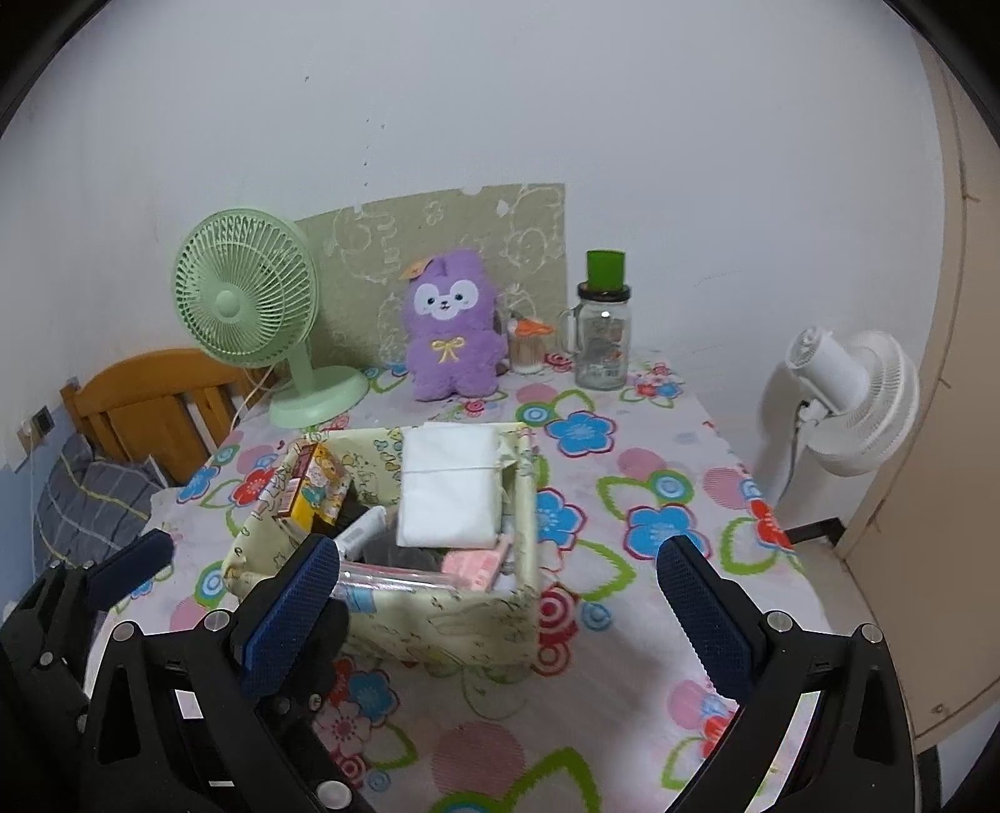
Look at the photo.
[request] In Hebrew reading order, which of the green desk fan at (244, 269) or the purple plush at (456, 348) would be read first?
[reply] the purple plush
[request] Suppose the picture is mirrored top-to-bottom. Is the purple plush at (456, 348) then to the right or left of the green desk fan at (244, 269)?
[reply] right
